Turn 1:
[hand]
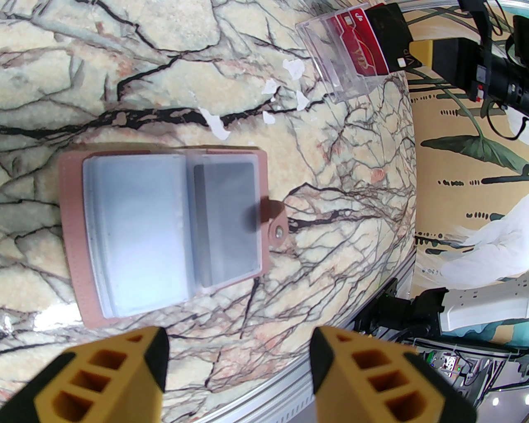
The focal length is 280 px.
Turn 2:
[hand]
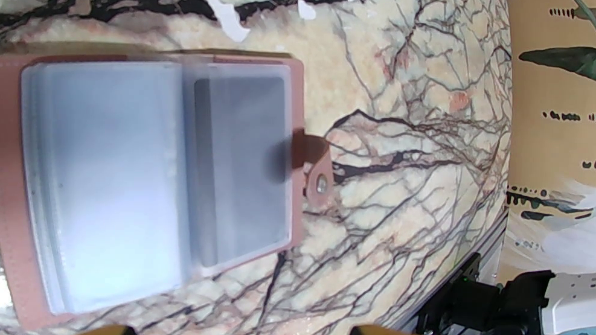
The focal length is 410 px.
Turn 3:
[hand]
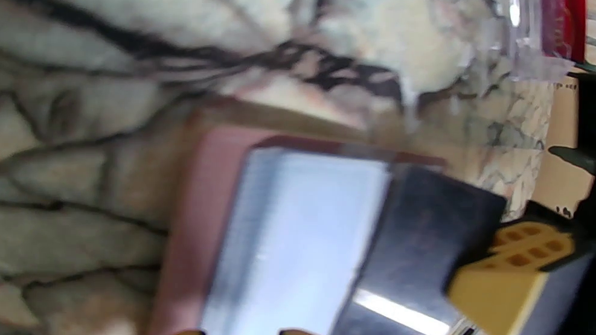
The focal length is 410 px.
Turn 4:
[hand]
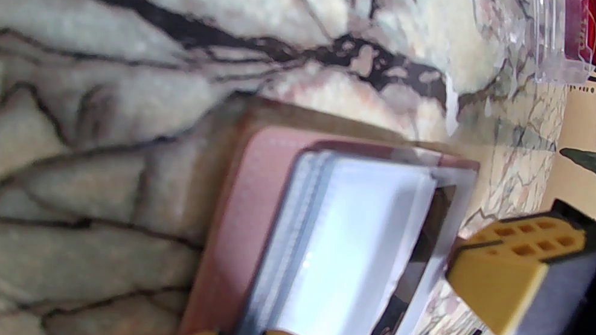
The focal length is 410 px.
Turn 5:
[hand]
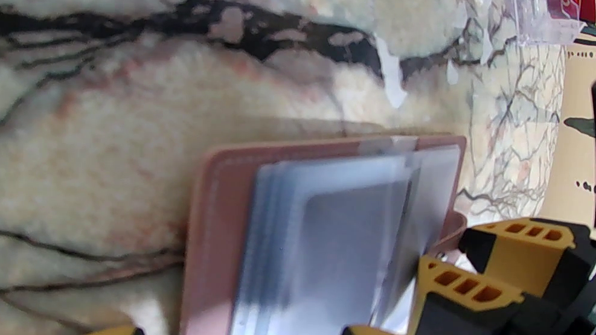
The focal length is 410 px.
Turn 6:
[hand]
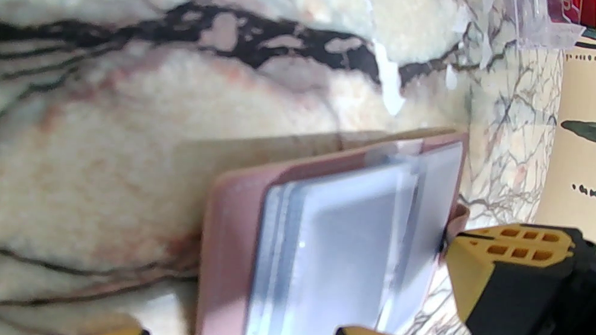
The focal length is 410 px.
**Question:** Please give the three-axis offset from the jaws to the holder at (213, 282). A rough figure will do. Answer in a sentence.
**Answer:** I can touch the holder at (213, 282) with my fingertips by moving 0 cm to the left, 1 cm up and 1 cm forward.

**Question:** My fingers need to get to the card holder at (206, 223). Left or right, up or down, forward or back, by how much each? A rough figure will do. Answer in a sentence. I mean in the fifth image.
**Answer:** The move that takes the tool tip to the card holder at (206, 223), in its own frame, is 0 cm to the left, 3 cm up and 1 cm forward.

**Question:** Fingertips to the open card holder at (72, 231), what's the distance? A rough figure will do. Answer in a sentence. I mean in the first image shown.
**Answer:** The separation between the fingertips and the open card holder at (72, 231) measures 10 cm.

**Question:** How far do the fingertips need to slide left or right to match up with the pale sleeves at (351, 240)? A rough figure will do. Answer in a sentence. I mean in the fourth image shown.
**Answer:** To be in line with the pale sleeves at (351, 240), the fingertips should slide 3 cm to the right.

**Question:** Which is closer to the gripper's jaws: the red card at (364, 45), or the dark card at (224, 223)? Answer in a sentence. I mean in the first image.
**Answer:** Comparing distances from the fingertips to the red card at (364, 45) and to the dark card at (224, 223), the shorter one belongs to the dark card.

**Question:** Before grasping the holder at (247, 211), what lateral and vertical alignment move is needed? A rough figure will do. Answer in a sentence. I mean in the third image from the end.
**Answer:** Before approaching the holder at (247, 211), the arm must first move 1 cm to the right and 3 cm up.

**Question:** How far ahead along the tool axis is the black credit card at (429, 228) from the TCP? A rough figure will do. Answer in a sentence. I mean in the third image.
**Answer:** Measured along the approach axis, the fingertips are short of the black credit card at (429, 228) by 4 cm.

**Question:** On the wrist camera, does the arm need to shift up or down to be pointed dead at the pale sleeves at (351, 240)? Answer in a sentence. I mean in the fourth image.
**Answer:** For the jaws to point directly at the pale sleeves at (351, 240), the camera frame direction is up.

